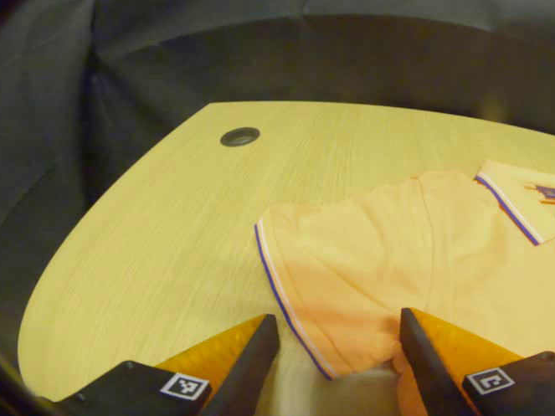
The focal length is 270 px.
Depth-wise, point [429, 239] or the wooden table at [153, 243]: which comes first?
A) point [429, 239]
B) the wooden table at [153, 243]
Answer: A
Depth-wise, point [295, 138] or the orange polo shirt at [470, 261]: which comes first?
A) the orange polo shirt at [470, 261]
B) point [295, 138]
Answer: A
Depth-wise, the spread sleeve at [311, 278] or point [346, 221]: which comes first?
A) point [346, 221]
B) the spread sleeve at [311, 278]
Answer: B
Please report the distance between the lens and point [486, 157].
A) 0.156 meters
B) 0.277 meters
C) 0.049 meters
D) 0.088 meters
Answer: B
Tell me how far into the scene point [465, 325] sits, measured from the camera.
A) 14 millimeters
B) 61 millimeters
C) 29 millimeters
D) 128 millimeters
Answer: D
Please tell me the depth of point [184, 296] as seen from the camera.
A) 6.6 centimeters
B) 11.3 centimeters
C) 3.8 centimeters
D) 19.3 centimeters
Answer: D
